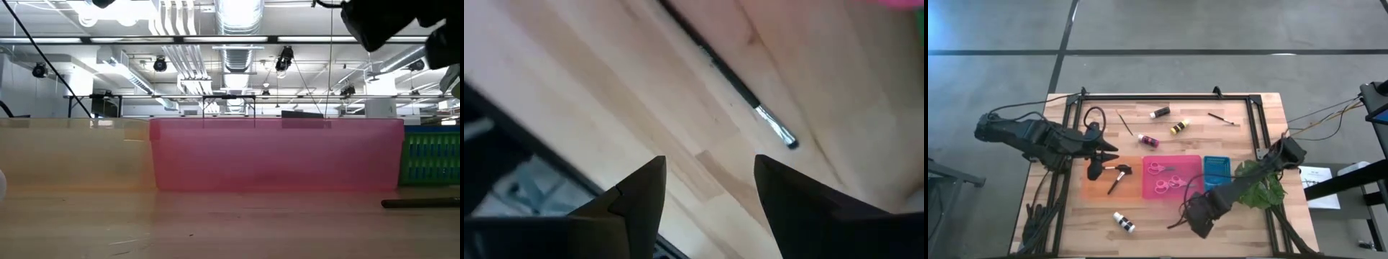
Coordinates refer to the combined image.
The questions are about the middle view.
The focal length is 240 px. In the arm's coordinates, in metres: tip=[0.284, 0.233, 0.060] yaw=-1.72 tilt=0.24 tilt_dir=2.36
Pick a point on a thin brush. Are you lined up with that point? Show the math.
Thin brush: pixel (731, 75)
Where the gripper would land: (721, 106)
Offset right in the image ≈ 0.005 m
Offset up in the image ≈ 0.023 m
Image right, in the arm's axes = (cos(yaw), sin(yaw)) = (cos(-1.72), sin(-1.72)) = (-0.149, -0.989)
Image up, in the arm's axes = (-sin(yaw), cos(yaw)) = (0.989, -0.149)
Move = offset right · image right + offset up · image up = 0.005 · (-0.149, -0.989) + 0.023 · (0.989, -0.149) = (0.022, -0.008) m
Goal = tip + move = (0.284, 0.233) + (0.022, -0.008) = (0.306, 0.225) m
Distance to move = √(0.022² + (-0.008)²) = 0.023 m
Lined up (within 0.02 m)? 0.023 ≥ 0.02, so no
